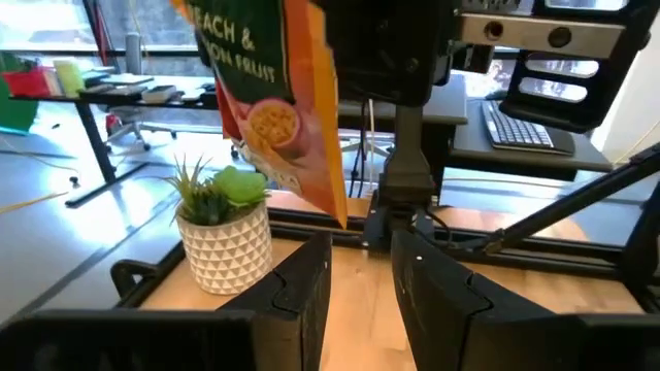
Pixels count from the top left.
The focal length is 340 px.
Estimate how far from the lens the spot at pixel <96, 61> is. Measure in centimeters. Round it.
about 363 cm
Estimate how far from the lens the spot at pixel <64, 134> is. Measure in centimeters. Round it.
about 377 cm
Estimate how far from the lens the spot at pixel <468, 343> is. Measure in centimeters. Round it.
about 6 cm
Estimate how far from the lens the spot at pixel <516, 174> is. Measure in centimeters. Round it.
about 81 cm
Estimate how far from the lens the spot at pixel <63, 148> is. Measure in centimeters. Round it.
about 341 cm
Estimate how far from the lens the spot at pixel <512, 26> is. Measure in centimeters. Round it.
about 12 cm
